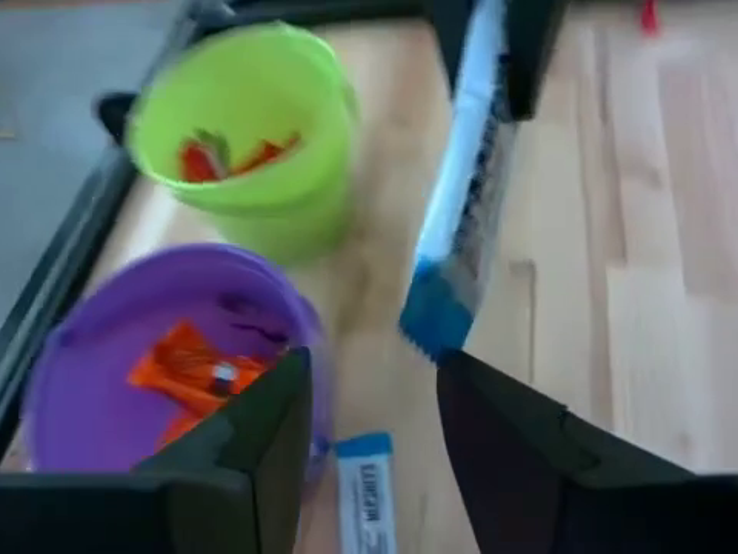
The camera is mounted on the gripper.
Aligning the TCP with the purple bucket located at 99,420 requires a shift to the left.
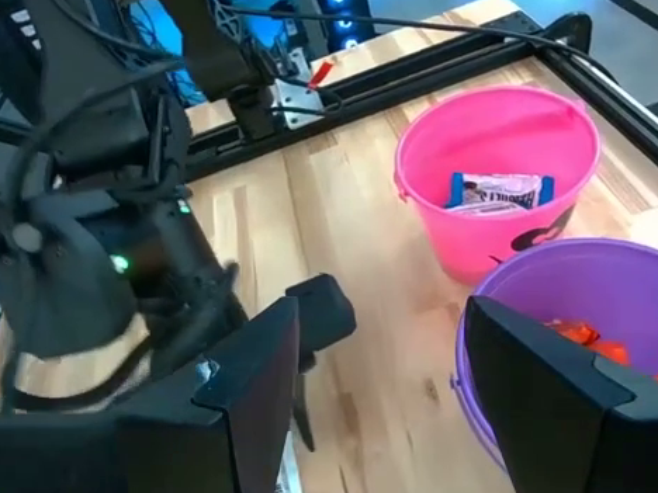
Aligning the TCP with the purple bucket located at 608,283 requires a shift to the right.
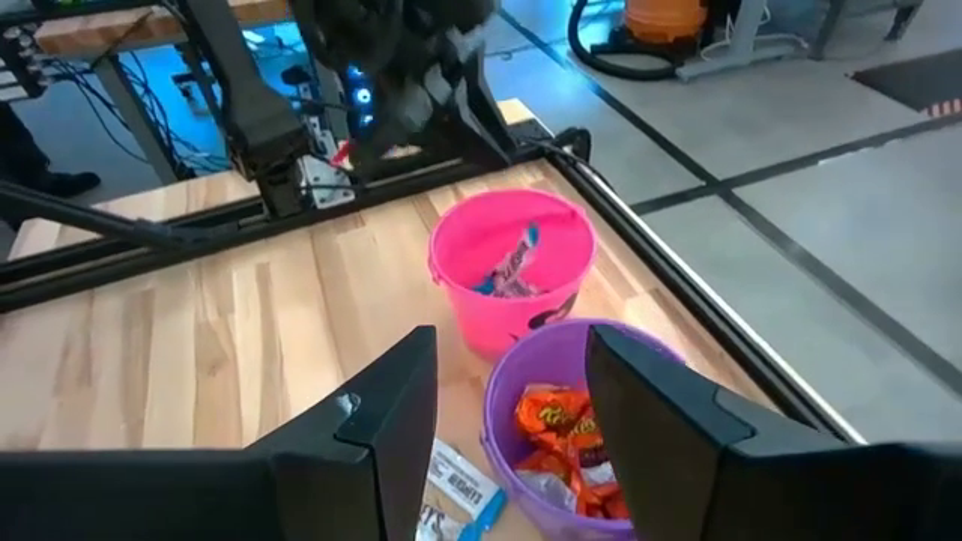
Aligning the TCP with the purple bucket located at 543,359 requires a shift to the right.
